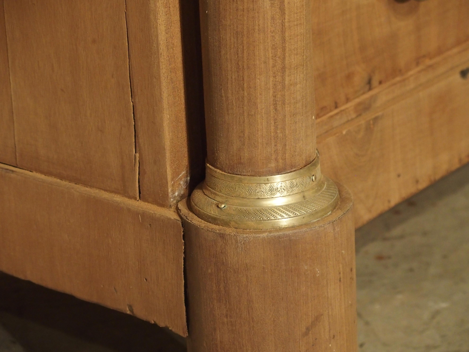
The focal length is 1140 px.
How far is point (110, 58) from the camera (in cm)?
66.2
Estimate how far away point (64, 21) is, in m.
0.67
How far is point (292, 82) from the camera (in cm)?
63.1
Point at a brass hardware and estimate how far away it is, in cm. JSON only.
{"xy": [265, 198], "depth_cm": 64.4}
